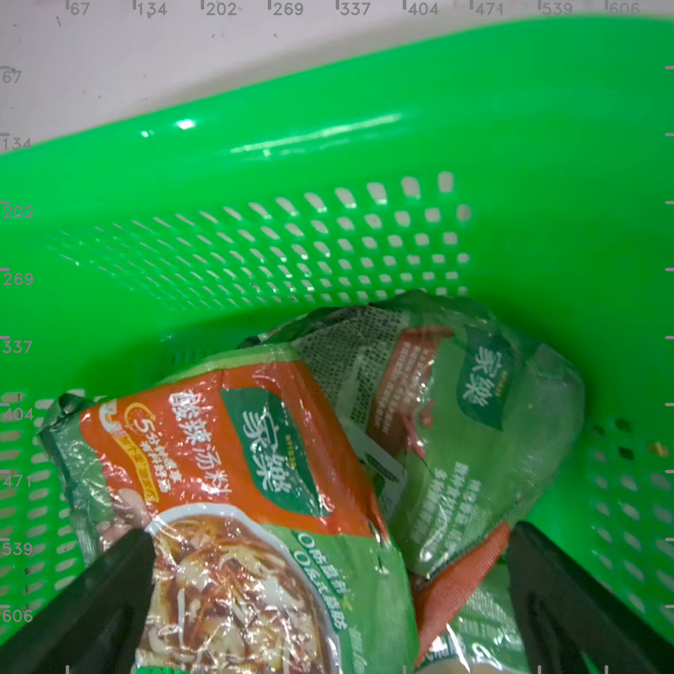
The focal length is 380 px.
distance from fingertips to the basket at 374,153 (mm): 86
